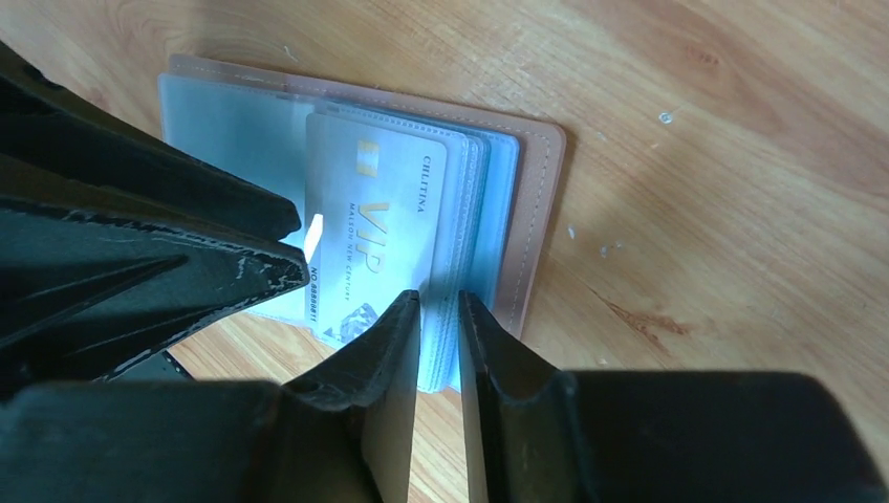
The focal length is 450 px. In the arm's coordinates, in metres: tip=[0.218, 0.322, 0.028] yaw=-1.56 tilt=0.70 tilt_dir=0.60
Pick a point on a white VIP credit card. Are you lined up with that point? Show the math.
White VIP credit card: pixel (374, 173)
Spot straight below the gripper: (425, 300)
Gap right in the picture ≈ -0.016 m
Gap up in the picture ≈ 0.042 m
Picture right, in the arm's axes = (cos(yaw), sin(yaw)) = (cos(-1.56), sin(-1.56)) = (0.011, -1.000)
Picture up, in the arm's axes = (-sin(yaw), cos(yaw)) = (1.000, 0.011)
Move = gap right × picture right + gap up × picture up = -0.016 × (0.011, -1.000) + 0.042 × (1.000, 0.011) = (0.042, 0.016) m
Target = tip + move = (0.218, 0.322) + (0.042, 0.016) = (0.260, 0.338) m
Distance to move = √(0.042² + 0.016²) = 0.045 m
Lined up (within 0.02 m)? 0.045 ≥ 0.02, so no
